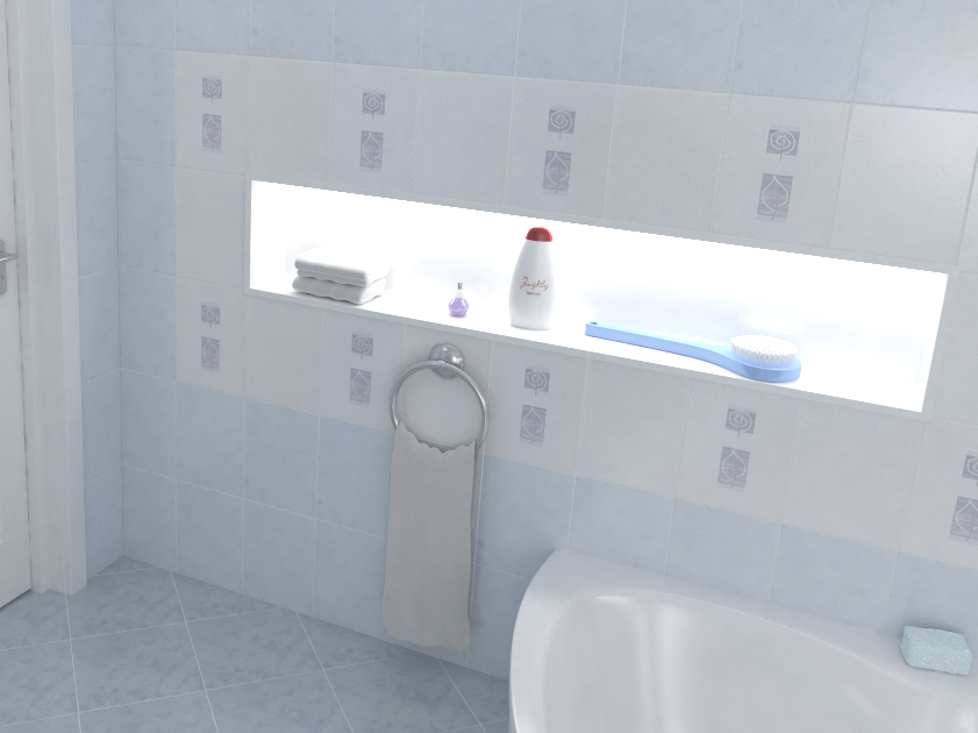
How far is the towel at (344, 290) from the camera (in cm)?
297.0
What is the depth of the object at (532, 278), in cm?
272.7
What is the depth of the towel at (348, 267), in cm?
295.4
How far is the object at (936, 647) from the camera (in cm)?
232.8
